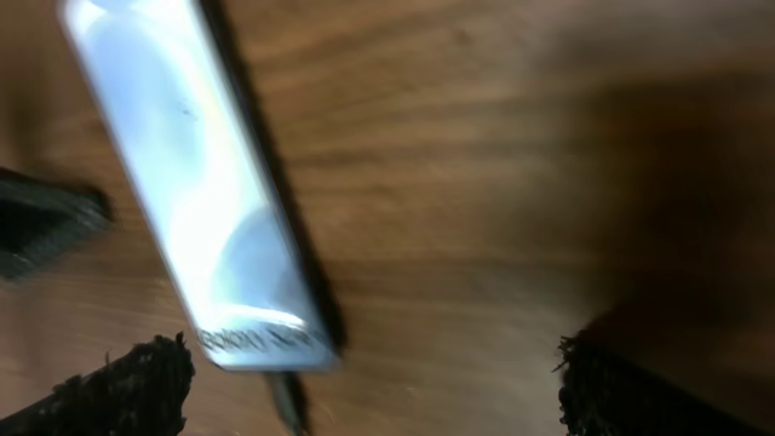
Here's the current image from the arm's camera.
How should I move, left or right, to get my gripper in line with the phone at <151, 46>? left
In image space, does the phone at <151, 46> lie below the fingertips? no
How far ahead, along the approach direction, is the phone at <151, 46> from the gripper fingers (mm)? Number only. 67
